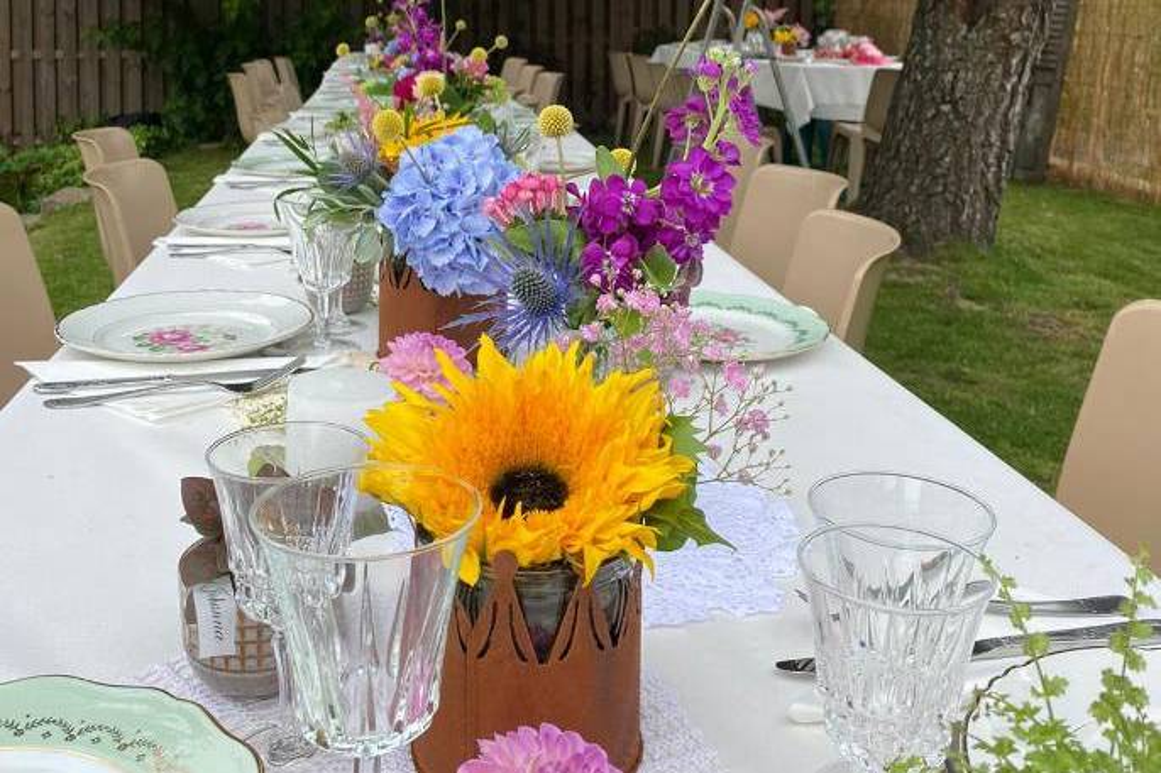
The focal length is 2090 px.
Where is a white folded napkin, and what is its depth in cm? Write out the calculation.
Pixel: (156, 401)
Endpoints: (17, 364), (308, 361)
Apparent size = sqrt((308 - 17)^2 + (364 - 361)^2) = 291 px
Physical size ≈ 21.8 cm
Depth = focal length * physical size / apparent size = 2090 * 21.8 / 291 = 156.6 cm
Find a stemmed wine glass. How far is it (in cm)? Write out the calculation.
Pixel: (237, 496)
Endpoints: (264, 756), (275, 425)
Apparent size = sqrt((275 - 264)^2 + (756 - 425)^2) = 331 px
Physical size ≈ 17.9 cm
Depth = focal length * physical size / apparent size = 2090 * 17.9 / 331 = 113.0 cm
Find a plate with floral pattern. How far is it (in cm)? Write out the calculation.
Pixel: (185, 327)
Endpoints: (56, 334), (310, 317)
Apparent size = sqrt((310 - 56)^2 + (334 - 317)^2) = 255 px
Physical size ≈ 20.9 cm
Depth = focal length * physical size / apparent size = 2090 * 20.9 / 255 = 171.3 cm
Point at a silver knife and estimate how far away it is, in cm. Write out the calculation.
Pixel: (151, 381)
Endpoints: (33, 388), (307, 367)
Apparent size = sqrt((307 - 33)^2 + (388 - 367)^2) = 275 px
Physical size ≈ 20.5 cm
Depth = focal length * physical size / apparent size = 2090 * 20.5 / 275 = 155.8 cm
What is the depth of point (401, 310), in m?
1.557
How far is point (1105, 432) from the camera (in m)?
1.679
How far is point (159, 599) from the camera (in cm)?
126.3
